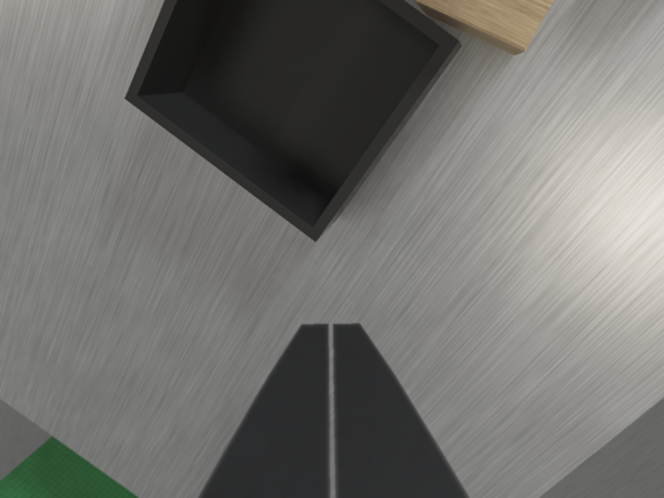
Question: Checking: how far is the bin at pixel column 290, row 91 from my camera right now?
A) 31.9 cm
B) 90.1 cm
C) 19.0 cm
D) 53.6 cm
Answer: A) 31.9 cm

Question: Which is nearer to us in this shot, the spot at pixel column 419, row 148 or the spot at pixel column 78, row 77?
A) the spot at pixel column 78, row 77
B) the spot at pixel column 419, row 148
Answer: B) the spot at pixel column 419, row 148

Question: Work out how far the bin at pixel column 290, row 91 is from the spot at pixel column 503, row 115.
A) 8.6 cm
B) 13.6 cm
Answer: B) 13.6 cm

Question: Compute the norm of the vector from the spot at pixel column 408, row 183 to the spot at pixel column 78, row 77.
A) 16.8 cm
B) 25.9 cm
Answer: B) 25.9 cm

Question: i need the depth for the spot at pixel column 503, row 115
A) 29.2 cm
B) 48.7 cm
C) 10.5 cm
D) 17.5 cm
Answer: A) 29.2 cm

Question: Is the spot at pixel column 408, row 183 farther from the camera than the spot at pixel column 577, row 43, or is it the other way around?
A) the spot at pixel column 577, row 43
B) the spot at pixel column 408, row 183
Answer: B) the spot at pixel column 408, row 183

